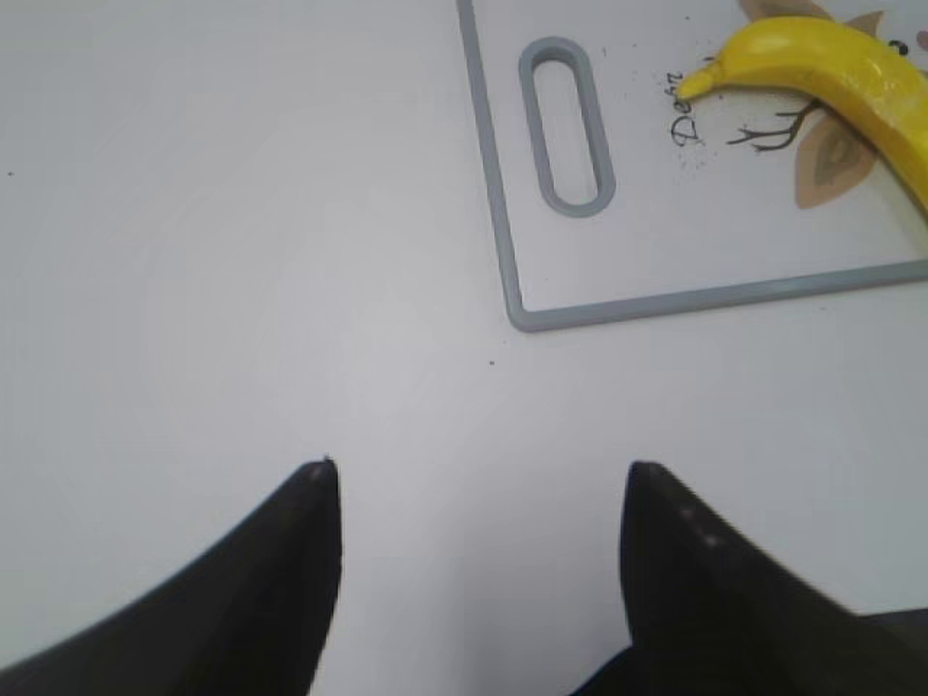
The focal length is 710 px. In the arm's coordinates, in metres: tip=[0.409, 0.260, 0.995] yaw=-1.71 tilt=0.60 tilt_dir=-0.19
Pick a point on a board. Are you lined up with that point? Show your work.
Board: at (669, 305)
Spot straight below the gripper: (456, 507)
Gap right in the picture ≈ 0.106 m
Gap up in the picture ≈ 0.100 m
Picture right, in the arm's axes = (cos(yaw), sin(yaw)) = (cos(-1.71), sin(-1.71)) = (-0.139, -0.990)
Picture up, in the arm's axes = (-sin(yaw), cos(yaw)) = (0.990, -0.139)
Move = gap right × picture right + gap up × picture up = 0.106 × (-0.139, -0.990) + 0.100 × (0.990, -0.139) = (0.084, -0.119) m
New position = tip + move = (0.409, 0.260) + (0.084, -0.119) = (0.493, 0.141) m
Length of the move = √(0.084² + (-0.119)²) = 0.146 m
Lined up (within 0.02 m)? 0.146 ≥ 0.02, so no
